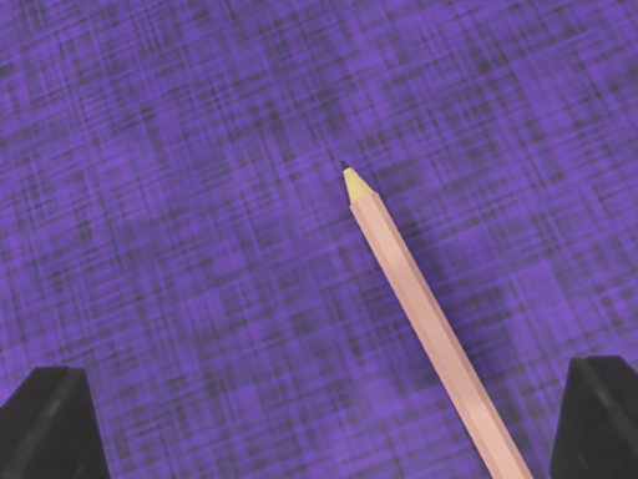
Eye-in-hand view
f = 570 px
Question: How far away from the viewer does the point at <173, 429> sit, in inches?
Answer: 6.4 inches

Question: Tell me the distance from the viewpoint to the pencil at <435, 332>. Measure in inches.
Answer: 5.9 inches

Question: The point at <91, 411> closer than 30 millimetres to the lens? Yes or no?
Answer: no

